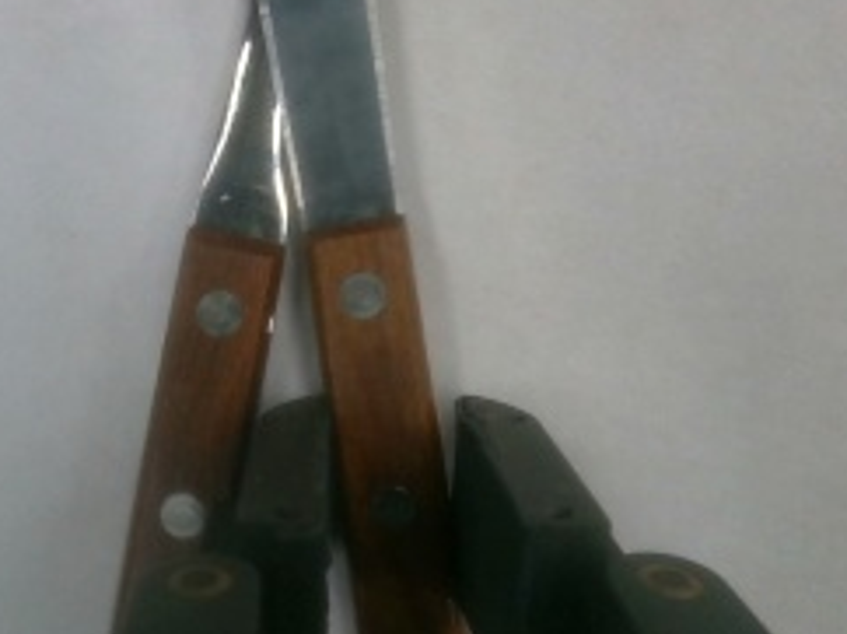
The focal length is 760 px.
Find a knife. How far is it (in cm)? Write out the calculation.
Location: (379, 460)
Edge pixels: (333, 412), (430, 397)
Size in pixels = √((430 - 333)² + (412 - 397)²) = 98 px
Real size ≈ 1.1 cm
Distance = focal length × real size / size in pixels = 760 × 1.1 / 98 = 8.5 cm
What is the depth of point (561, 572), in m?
0.07
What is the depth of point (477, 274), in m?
0.11
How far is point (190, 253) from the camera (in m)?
0.10
